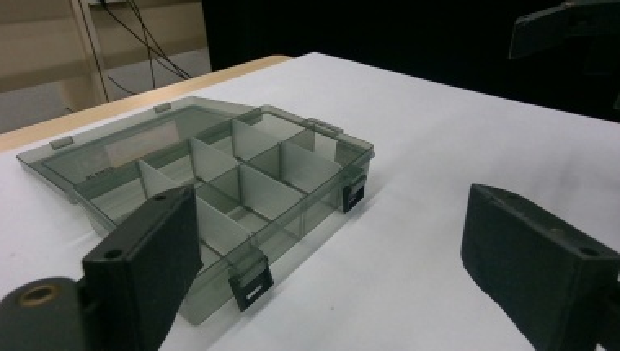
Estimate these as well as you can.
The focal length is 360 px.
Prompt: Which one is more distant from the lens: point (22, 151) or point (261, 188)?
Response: point (22, 151)

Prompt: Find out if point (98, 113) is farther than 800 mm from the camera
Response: No

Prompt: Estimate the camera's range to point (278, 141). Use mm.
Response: 305

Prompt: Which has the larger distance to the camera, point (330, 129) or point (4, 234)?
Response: point (330, 129)

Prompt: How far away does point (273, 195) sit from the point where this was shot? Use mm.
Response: 262

